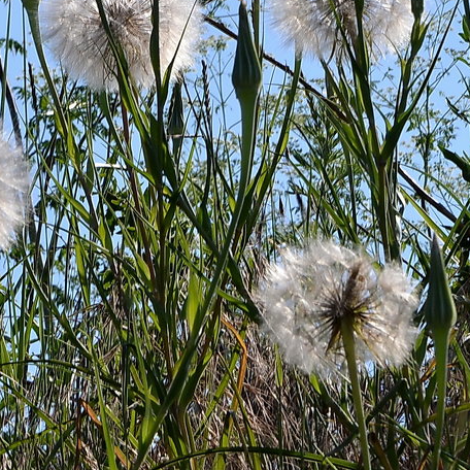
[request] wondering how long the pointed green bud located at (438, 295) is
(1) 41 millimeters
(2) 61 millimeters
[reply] (1)
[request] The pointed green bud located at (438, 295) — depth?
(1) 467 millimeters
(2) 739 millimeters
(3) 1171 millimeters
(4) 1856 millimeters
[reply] (2)
